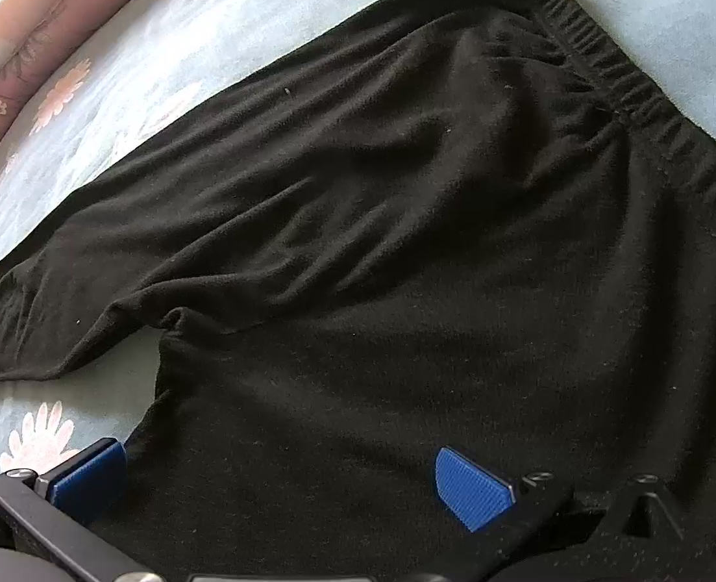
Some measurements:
- What distance is the surface at (571, 397) from the camera at?
- 148 millimeters
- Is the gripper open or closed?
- It's open.
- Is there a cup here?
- No, no cup.
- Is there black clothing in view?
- Yes, a black garment is spread out in view.
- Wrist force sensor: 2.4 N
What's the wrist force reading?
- 2.4 N
- distance from camera to the surface at (283, 241)?
- 230 millimeters
- distance from camera to the light blue flowered bedsheet located at (183, 37)?
- 431 millimeters
